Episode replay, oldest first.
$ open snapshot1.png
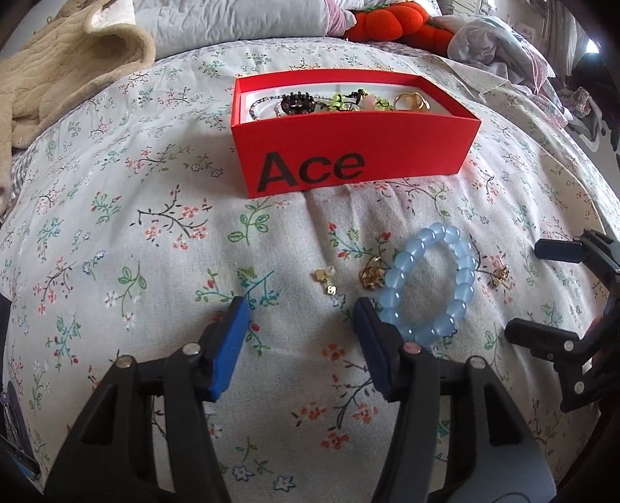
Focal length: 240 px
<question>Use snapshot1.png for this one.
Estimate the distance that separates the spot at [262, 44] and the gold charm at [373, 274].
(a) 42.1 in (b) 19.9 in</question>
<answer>(b) 19.9 in</answer>
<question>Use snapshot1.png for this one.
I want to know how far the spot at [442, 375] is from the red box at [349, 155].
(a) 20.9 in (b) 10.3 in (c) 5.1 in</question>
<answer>(c) 5.1 in</answer>
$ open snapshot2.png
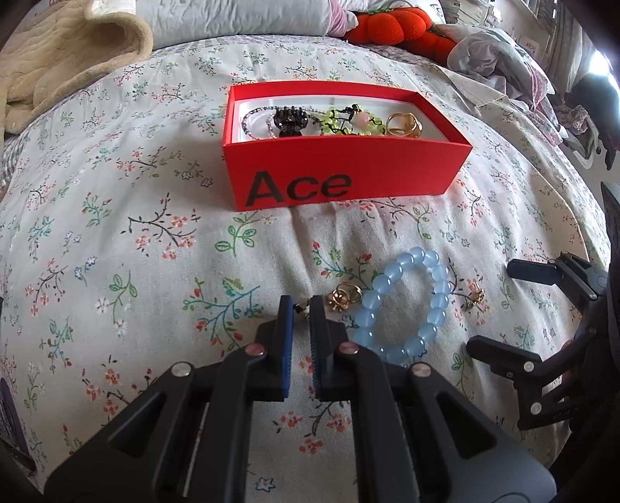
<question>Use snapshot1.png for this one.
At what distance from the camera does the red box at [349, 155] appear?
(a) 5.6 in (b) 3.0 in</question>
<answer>(a) 5.6 in</answer>
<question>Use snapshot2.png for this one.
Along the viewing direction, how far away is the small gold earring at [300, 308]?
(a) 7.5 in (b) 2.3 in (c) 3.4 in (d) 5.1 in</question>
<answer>(d) 5.1 in</answer>
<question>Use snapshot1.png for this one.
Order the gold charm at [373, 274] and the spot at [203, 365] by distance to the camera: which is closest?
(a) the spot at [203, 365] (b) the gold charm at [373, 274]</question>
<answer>(a) the spot at [203, 365]</answer>
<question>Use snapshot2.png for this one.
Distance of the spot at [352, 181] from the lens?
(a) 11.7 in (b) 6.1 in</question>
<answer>(b) 6.1 in</answer>
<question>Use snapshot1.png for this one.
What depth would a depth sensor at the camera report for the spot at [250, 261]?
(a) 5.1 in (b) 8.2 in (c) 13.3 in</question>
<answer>(a) 5.1 in</answer>
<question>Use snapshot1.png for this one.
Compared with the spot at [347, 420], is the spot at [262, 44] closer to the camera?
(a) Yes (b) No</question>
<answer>(b) No</answer>
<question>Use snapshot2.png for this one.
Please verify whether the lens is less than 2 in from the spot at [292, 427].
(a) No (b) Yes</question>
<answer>(a) No</answer>
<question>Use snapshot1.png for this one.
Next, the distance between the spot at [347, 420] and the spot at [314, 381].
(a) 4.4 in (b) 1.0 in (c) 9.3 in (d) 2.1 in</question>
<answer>(b) 1.0 in</answer>
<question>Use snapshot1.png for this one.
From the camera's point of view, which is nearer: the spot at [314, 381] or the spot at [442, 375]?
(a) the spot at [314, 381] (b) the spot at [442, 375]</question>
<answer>(b) the spot at [442, 375]</answer>
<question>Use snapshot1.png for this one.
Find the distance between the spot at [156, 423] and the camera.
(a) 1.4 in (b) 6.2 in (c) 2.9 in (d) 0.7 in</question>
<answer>(c) 2.9 in</answer>
